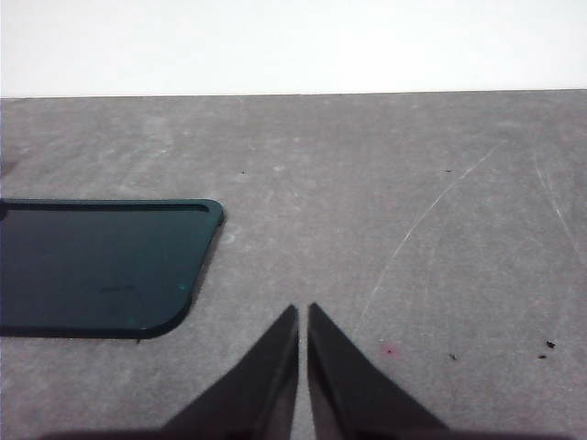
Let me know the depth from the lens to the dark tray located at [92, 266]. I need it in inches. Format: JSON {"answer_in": 12.7}
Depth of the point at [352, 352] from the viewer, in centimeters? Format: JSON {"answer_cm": 9.2}
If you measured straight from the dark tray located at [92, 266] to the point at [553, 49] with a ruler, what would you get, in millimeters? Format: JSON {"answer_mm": 690}
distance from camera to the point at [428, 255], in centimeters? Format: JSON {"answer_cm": 32.7}
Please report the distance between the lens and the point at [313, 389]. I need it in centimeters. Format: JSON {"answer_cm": 10.7}
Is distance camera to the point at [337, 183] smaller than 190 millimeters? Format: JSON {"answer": false}
